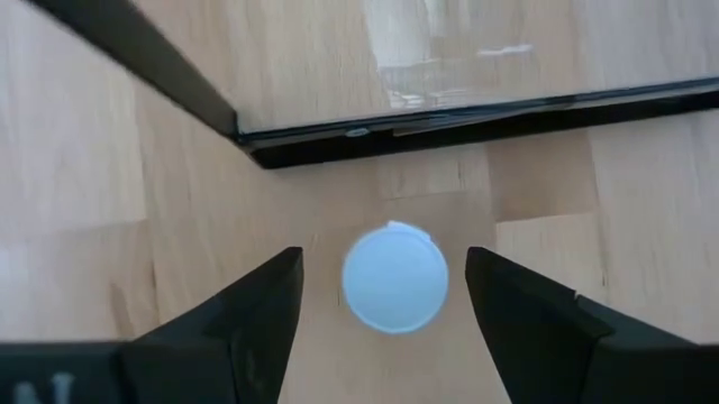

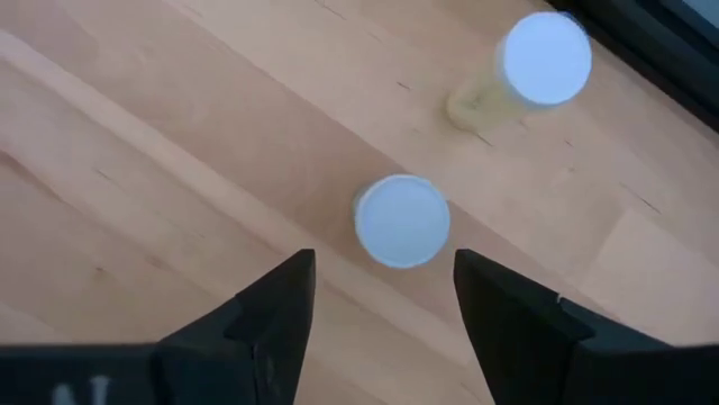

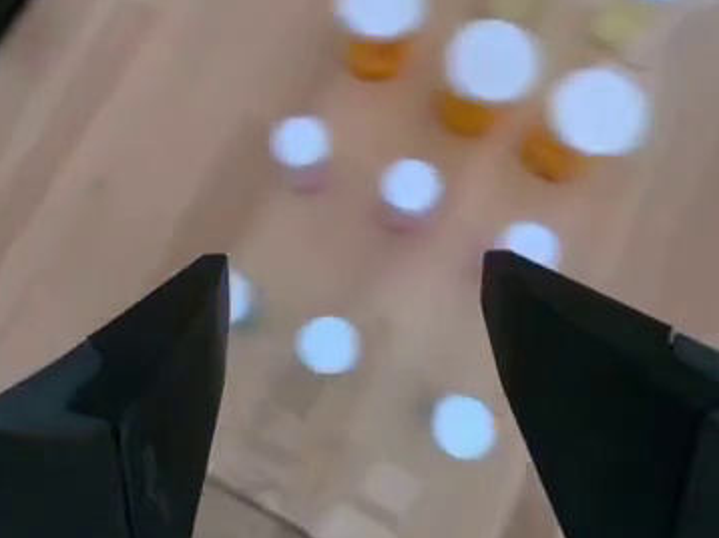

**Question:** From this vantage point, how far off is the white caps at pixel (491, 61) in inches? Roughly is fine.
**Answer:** ~13 inches

